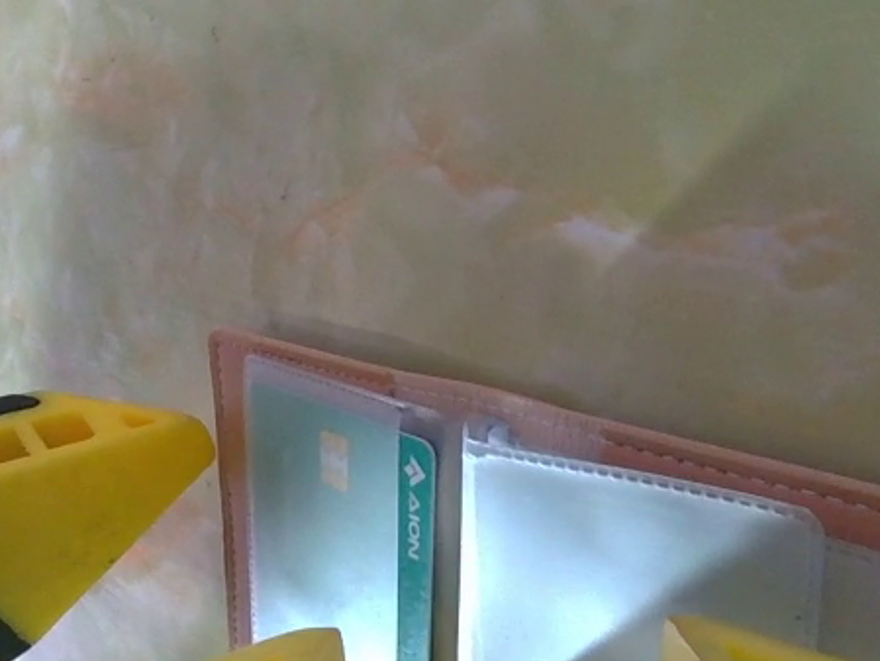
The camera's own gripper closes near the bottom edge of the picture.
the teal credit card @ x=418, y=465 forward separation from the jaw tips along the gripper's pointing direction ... 42 mm
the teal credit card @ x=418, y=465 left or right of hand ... left
